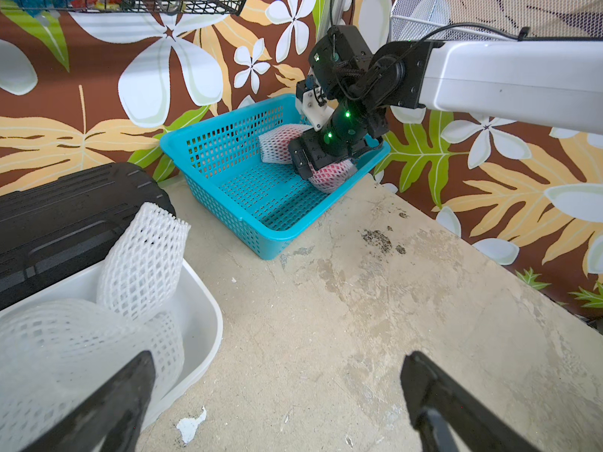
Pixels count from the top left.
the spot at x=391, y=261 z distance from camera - 46.2 cm.
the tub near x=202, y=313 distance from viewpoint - 28.6 cm.
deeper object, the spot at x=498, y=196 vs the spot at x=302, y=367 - The spot at x=498, y=196.
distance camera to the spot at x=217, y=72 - 44.8 cm.
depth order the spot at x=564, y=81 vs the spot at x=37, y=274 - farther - The spot at x=37, y=274.
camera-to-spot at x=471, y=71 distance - 24.1 cm.
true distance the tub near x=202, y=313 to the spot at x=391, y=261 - 32.4 cm.
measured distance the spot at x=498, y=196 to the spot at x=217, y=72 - 58.4 cm.
